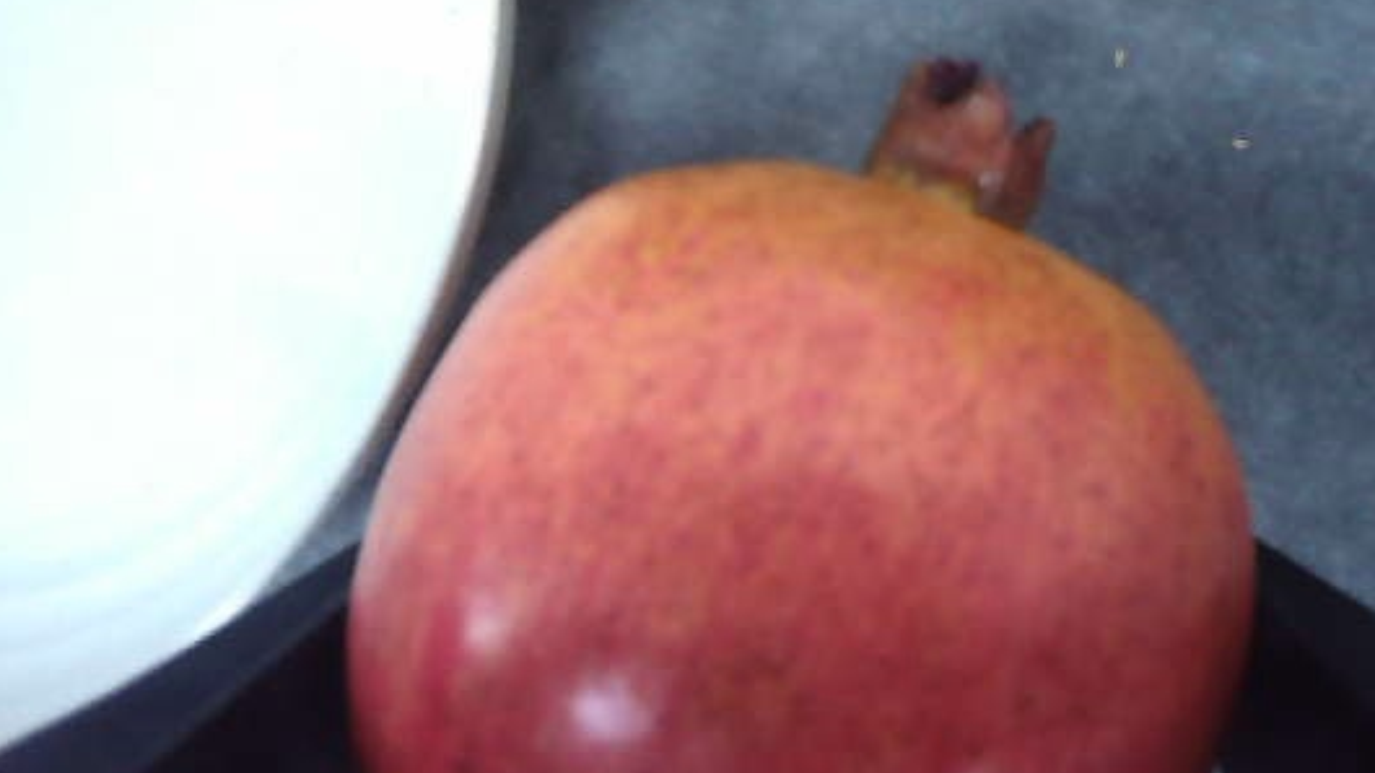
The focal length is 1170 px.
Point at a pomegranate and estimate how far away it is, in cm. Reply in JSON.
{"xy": [802, 538], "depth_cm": 7.2}
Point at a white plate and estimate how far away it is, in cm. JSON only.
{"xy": [182, 120], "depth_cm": 16.2}
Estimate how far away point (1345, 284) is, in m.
0.132
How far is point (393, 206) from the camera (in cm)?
14.9
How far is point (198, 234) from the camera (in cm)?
16.1
